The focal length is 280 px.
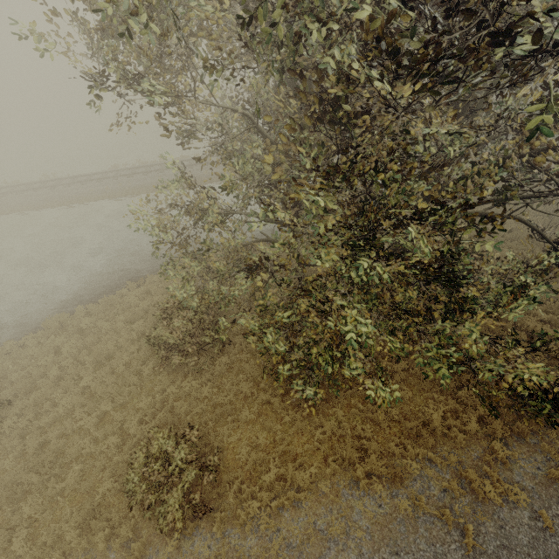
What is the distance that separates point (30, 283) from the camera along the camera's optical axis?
1753 centimetres

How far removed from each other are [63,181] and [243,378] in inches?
1118

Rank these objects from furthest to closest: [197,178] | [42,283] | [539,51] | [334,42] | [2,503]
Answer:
[197,178] > [42,283] > [2,503] > [334,42] > [539,51]

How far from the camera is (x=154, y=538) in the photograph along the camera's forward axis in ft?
26.5

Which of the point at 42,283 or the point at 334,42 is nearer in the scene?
the point at 334,42

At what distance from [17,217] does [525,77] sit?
3346cm

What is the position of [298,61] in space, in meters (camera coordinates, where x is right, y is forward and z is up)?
(0.31, 4.66, 3.64)

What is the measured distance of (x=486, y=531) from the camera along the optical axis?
758cm

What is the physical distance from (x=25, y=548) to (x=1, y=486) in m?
2.33

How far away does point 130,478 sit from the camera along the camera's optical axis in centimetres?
721

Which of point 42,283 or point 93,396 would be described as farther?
point 42,283

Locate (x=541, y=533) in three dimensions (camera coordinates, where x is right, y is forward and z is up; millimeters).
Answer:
(7014, 7469, -6780)

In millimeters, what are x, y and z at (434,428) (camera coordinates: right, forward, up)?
(5296, 9547, -5087)

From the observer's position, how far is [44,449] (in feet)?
31.8

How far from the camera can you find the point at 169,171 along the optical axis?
26.7 metres

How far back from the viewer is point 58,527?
8320 mm

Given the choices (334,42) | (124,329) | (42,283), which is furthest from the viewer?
(42,283)

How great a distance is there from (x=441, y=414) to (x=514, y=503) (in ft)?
8.68

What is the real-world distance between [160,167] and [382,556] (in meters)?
30.9

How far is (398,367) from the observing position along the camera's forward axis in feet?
35.9

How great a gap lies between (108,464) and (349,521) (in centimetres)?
812

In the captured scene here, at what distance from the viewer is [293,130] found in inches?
194

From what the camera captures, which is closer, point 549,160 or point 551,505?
point 549,160
